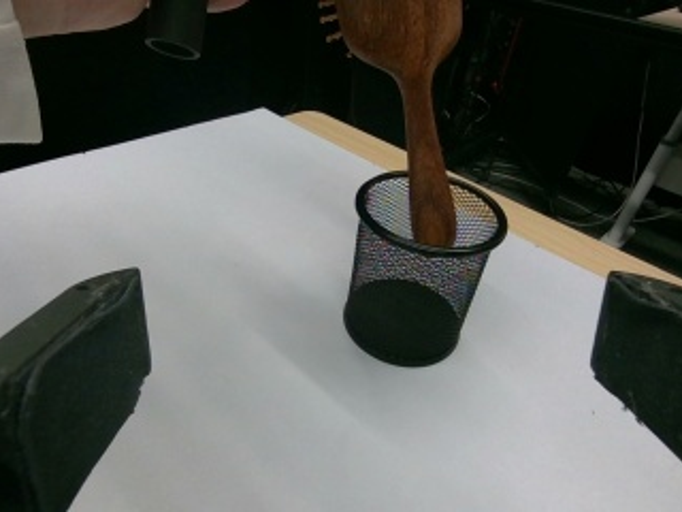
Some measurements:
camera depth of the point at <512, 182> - 1841 millimeters
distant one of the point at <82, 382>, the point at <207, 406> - the point at <207, 406>
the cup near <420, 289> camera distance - 263 millimeters
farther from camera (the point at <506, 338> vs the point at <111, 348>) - the point at <506, 338>
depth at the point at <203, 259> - 367 millimeters
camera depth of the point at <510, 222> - 494 millimeters
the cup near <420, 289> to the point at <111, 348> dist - 209 millimeters
